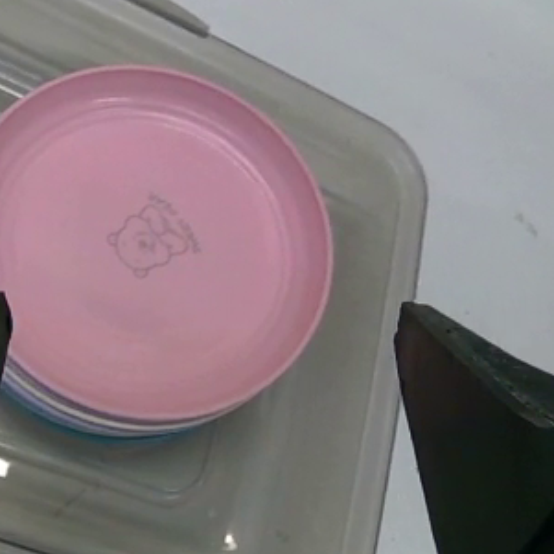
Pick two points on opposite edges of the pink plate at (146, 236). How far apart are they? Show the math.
Real size ~ 19.4 cm
Edge pixels: (41, 88), (253, 396)
Size in pixels = sqrt((253 - 41)**2 + (396 - 88)**2) = 374 px
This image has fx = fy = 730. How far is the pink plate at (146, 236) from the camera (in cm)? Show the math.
Distance = focal length * real size / size in pixels = 730 * 19.4 / 374 = 37.9 cm
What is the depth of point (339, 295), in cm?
48.9
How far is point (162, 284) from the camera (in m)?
0.389
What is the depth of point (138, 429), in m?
0.342
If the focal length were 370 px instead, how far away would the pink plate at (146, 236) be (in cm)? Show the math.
Distance = focal length * real size / size in pixels = 370 * 19.4 / 374 = 19.2 cm
